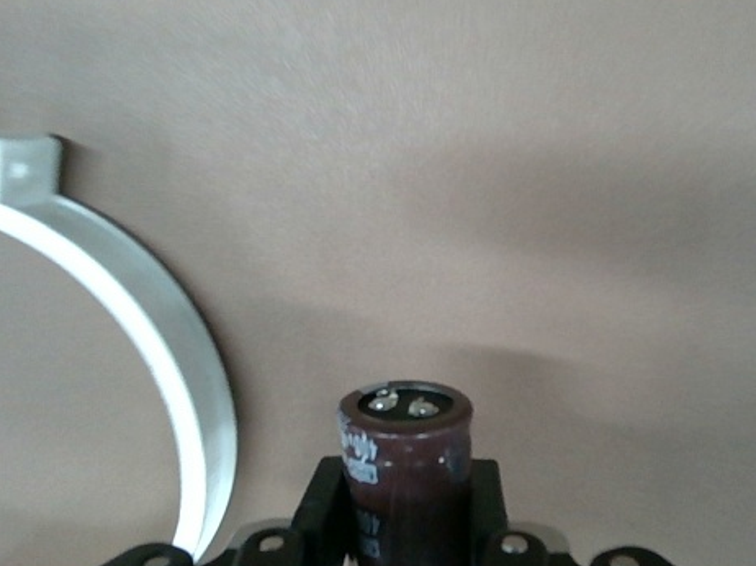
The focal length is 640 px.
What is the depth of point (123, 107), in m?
0.196
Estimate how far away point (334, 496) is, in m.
0.141
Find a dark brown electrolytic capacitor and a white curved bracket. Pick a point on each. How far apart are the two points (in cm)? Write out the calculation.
Dark brown electrolytic capacitor: at (403, 460), depth: about 12.8 cm
White curved bracket: at (164, 352), depth: about 18.4 cm
Gap across the image: about 7.5 cm
Depth gap = 18.4 - 12.8 = 5.6 cm
Straight-line distance = sqrt(gap across the image^2 + depth gap^2) = sqrt(7.5^2 + 5.6^2) = 9.4 cm
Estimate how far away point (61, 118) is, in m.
0.199
